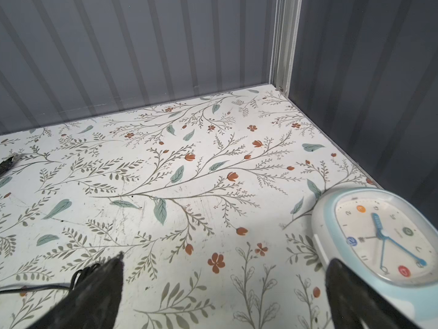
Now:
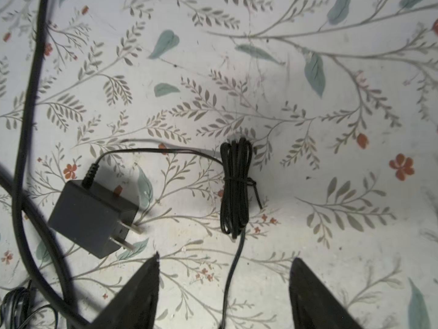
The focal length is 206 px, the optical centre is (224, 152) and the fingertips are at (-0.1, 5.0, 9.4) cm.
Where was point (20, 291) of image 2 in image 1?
out of view
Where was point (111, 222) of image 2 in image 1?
out of view
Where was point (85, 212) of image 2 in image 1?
out of view
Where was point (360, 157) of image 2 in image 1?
[187, 262]
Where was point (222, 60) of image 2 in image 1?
[99, 212]
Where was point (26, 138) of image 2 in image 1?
out of view
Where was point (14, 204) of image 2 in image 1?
out of view
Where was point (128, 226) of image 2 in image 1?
out of view
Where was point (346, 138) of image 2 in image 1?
[178, 249]
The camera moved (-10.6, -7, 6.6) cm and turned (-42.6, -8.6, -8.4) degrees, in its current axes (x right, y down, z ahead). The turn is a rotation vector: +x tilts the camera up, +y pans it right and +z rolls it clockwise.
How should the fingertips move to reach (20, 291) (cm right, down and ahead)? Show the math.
In image 1: out of view, so can't triangulate
Estimated depth ≈ 16.0 cm
Right of the camera ≈ -16.0 cm
Down from the camera ≈ 10.2 cm
From the fingertips = (right, down, depth) − fingertips = (-16.0, 10.2, 16.0) − (-0.1, 5.0, 9.4) = (-15.9, 5.2, 6.6) cm
Would closing now pinch that exact spot? no
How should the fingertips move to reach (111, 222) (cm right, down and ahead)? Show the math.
In image 1: out of view, so can't triangulate
Estimated depth ≈ 14.4 cm
Right of the camera ≈ -7.9 cm
Down from the camera ≈ 4.6 cm
From the fingertips = (right, down, depth) − fingertips = (-7.9, 4.6, 14.4) − (-0.1, 5.0, 9.4) = (-7.8, -0.4, 5.0) cm
Would closing now pinch that exact spot? no
